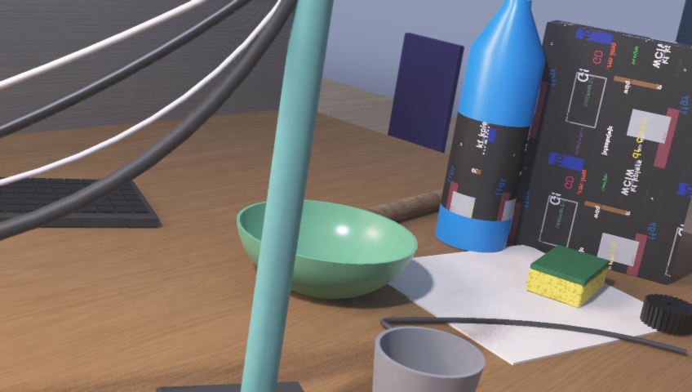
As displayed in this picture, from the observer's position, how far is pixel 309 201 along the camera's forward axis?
104.9cm

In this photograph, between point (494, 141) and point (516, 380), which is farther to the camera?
point (494, 141)

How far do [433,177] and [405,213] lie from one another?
0.254m

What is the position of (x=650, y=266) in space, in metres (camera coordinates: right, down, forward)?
(0.361, 0.084, 1.147)

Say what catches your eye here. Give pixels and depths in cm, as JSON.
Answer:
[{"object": "sponge", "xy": [567, 275], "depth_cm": 102.0}, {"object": "bowl", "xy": [337, 242], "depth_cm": 104.4}]

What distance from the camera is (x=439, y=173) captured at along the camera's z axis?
1486mm

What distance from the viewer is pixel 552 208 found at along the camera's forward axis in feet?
3.863

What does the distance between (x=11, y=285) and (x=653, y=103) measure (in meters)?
0.718

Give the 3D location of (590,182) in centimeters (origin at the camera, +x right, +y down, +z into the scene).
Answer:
(29.1, -1.6, 115.3)

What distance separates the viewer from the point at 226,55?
160.5cm

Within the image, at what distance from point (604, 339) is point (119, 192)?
556 millimetres

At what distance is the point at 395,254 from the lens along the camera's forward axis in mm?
1003

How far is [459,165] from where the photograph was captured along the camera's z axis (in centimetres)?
113.4

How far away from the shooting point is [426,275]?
104.5 centimetres

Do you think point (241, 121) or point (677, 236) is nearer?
point (677, 236)

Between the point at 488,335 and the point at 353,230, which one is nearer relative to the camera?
the point at 488,335

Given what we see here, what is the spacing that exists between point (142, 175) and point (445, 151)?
413.7cm

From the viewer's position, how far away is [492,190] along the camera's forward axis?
3.694 ft
